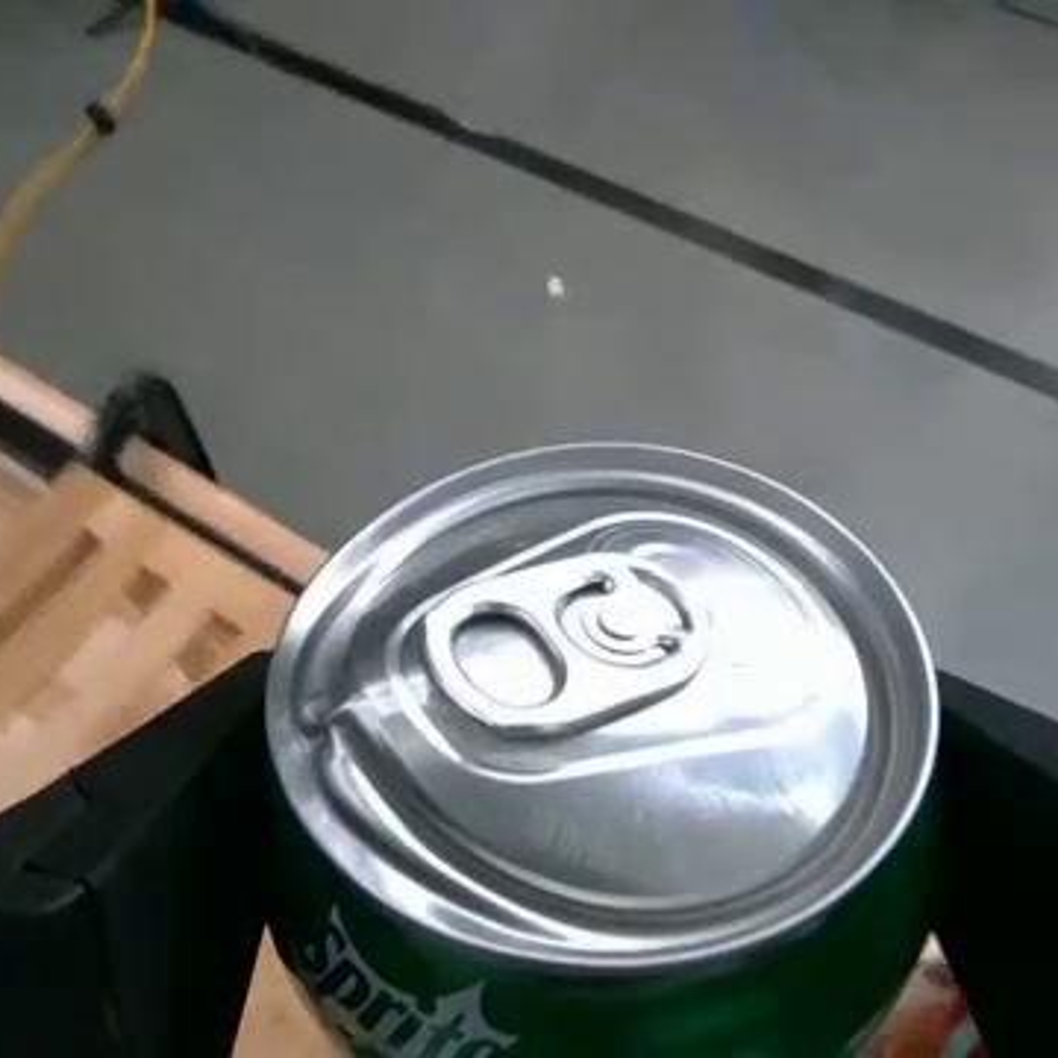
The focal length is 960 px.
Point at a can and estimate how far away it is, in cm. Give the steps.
Location: (603, 715)
Edge pixels: (271, 750), (933, 750)
Size in pixels = 933 - 271 = 662 px
Real size ≈ 5.4 cm
Depth = focal length × real size / size in pixels = 960 × 5.4 / 662 = 7.8 cm
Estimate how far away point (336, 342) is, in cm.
167.4
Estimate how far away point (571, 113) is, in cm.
202.5
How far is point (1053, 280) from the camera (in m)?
1.77
